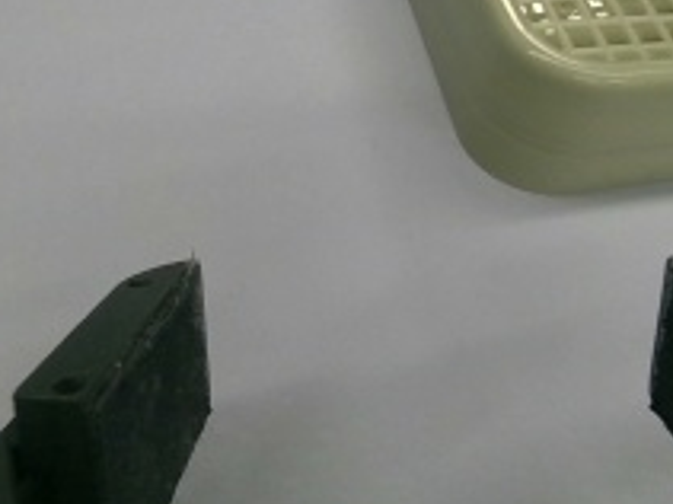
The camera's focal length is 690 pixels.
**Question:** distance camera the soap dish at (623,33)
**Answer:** roughly 6.5 inches

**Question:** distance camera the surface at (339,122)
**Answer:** roughly 6.3 inches

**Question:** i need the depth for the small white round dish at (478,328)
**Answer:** No small white round dish in view, so I can't say.

